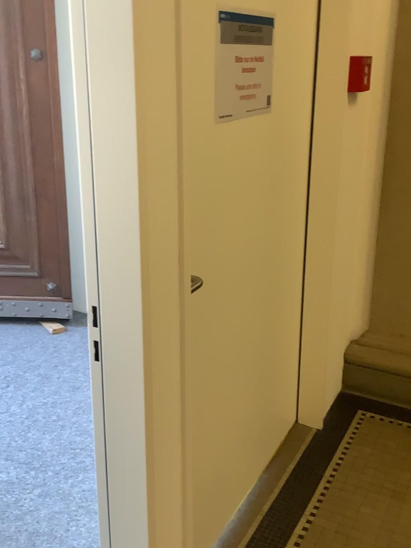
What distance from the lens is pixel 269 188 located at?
216 cm

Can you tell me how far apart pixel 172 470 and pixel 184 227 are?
0.58m

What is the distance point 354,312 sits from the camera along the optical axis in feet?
10.3

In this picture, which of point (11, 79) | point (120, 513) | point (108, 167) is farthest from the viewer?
point (11, 79)

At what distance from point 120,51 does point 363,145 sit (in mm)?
1909

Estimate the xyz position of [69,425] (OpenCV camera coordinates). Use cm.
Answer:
(-58, 64, 282)

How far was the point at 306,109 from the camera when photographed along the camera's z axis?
2.32 metres

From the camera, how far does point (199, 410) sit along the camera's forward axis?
1.93 metres

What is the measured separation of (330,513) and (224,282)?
990mm

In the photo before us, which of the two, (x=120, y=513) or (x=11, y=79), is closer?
(x=120, y=513)

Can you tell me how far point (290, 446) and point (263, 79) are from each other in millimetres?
1509

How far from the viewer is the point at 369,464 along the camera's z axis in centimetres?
260

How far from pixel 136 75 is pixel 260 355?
1.43 metres

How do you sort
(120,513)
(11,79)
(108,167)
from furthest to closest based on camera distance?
(11,79), (120,513), (108,167)

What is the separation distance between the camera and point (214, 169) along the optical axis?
5.77 ft

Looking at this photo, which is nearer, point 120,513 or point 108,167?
point 108,167

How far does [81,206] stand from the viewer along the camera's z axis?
4.28 feet

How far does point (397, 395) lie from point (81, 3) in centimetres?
241

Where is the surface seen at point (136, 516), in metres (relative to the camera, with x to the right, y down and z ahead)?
(-0.16, 0.54, 1.50)

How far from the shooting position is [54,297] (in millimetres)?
3702

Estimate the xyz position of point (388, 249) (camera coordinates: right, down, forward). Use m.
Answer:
(0.84, -0.11, 2.94)

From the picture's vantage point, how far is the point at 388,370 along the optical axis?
9.98 feet
